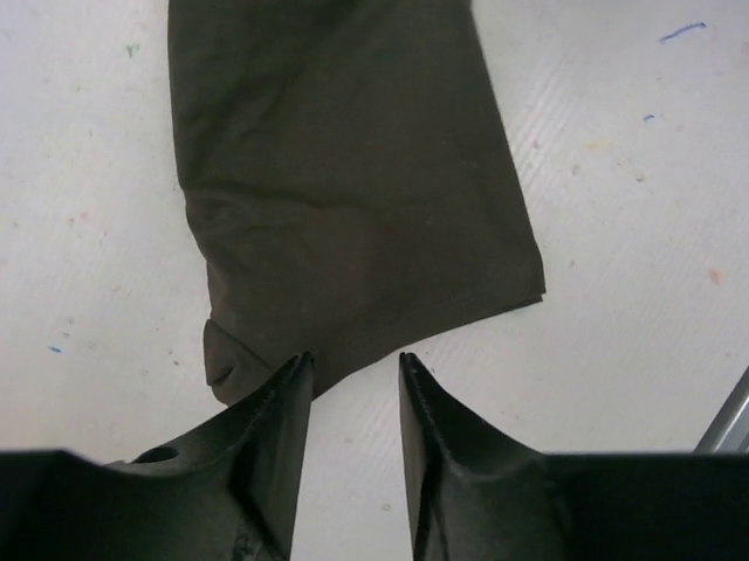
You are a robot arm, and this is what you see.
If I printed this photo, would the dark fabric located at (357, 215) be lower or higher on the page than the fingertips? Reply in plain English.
In the photo, the dark fabric located at (357, 215) appears higher than the fingertips.
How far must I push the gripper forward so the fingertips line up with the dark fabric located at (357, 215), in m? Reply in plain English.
Something like 0.096 meters.
